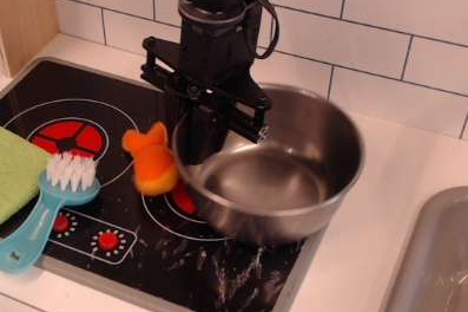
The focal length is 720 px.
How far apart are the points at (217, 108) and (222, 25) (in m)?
0.06
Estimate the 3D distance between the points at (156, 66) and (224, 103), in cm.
6.4
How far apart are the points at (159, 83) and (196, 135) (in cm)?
4.7
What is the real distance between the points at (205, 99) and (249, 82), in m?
0.03
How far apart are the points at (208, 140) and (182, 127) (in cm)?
3.3
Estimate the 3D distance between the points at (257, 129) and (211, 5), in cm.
8.0
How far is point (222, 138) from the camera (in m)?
0.49
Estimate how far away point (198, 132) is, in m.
0.46
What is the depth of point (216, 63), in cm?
43.8
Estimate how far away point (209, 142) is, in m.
0.47
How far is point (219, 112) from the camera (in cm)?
45.5
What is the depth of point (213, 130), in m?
0.46
